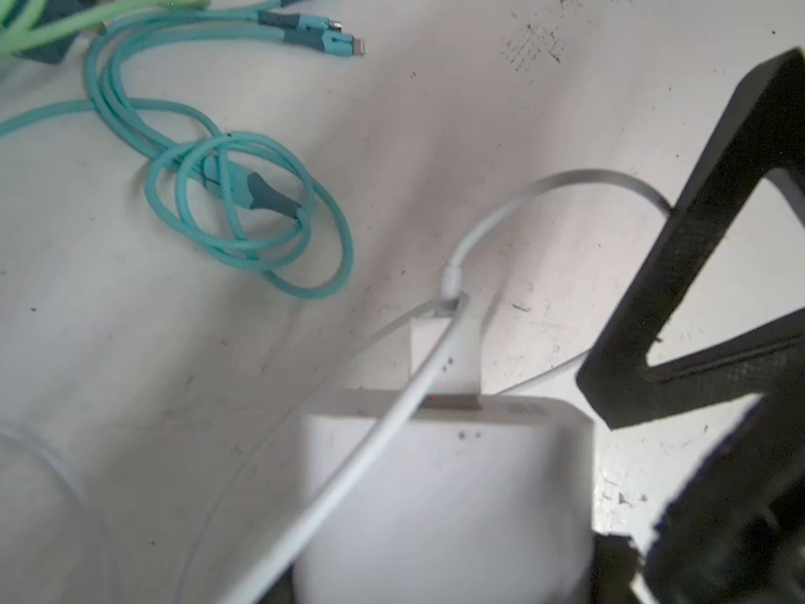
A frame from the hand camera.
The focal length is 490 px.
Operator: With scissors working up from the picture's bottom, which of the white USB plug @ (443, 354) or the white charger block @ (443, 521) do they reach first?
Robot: the white charger block
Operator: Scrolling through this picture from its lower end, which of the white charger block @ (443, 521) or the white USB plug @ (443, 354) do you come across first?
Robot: the white charger block
